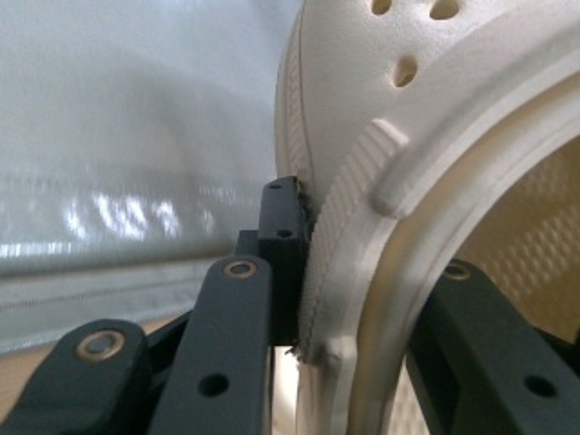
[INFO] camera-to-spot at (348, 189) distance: 69 mm
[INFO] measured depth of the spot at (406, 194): 61 mm
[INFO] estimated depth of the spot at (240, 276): 75 mm
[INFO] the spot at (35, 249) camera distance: 272 mm
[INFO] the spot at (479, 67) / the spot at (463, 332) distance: 41 mm
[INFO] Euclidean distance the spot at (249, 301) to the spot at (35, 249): 265 mm
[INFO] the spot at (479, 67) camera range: 60 mm
